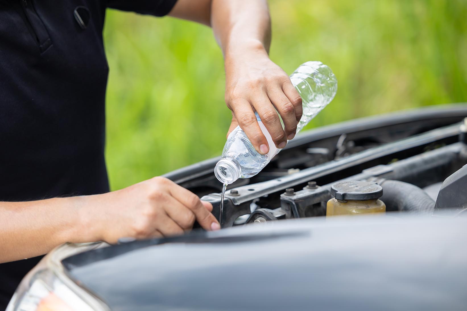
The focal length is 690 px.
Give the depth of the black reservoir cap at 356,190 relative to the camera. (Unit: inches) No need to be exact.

Looks like 34 inches.

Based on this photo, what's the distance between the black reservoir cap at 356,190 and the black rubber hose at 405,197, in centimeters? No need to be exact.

About 10 centimeters apart.

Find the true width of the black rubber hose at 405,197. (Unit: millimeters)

Around 38 millimeters across.

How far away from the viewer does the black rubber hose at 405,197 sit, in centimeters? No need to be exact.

92 centimeters.

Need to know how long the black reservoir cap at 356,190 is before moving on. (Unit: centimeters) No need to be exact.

Probably 6 centimeters.

